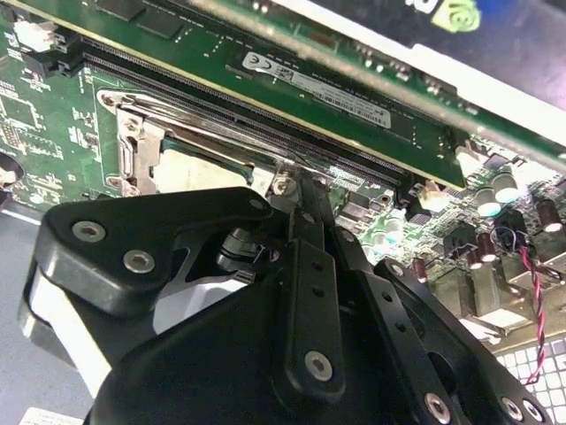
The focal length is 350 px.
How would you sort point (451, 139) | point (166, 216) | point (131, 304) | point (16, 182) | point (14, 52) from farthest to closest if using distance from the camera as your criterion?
point (16, 182) > point (14, 52) > point (451, 139) > point (166, 216) > point (131, 304)

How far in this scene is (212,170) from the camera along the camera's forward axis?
0.512 ft

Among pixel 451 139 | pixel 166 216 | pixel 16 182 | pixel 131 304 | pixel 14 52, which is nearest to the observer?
pixel 131 304

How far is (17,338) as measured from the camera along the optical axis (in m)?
0.19

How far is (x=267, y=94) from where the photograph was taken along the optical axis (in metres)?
0.10

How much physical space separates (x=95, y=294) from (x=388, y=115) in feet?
0.31

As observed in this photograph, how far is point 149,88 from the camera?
13.6 cm

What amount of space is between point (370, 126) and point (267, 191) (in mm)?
66

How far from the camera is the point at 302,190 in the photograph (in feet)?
0.48

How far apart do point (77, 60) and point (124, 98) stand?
0.071ft

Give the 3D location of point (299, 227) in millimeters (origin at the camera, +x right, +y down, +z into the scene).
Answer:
(6, 6, 120)

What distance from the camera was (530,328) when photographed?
6.33 inches

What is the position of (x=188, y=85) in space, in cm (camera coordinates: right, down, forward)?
(-3.6, -4.8, 13.6)

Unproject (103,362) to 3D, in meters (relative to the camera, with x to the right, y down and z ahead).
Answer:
(-0.033, 0.028, 0.064)

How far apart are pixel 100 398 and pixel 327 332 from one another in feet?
0.14

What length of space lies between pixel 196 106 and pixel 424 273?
141mm

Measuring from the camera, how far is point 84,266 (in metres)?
0.07

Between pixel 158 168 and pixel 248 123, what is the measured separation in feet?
0.18

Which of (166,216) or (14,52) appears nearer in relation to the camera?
(166,216)

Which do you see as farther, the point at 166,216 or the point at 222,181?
the point at 222,181

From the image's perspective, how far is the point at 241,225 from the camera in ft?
0.38

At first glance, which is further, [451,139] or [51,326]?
[451,139]

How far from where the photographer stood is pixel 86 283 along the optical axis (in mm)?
69
